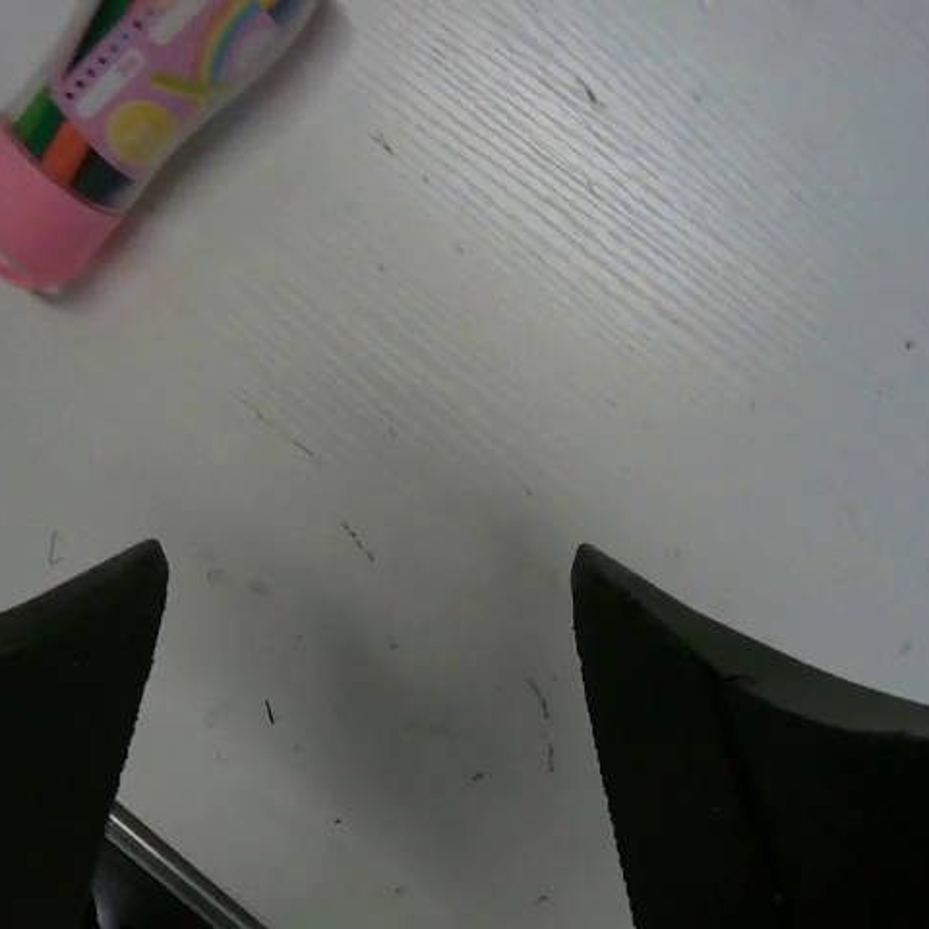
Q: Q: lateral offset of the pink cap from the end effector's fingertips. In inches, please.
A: left 3.9 inches
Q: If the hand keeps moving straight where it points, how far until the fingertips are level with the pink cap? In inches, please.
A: 4.3 inches
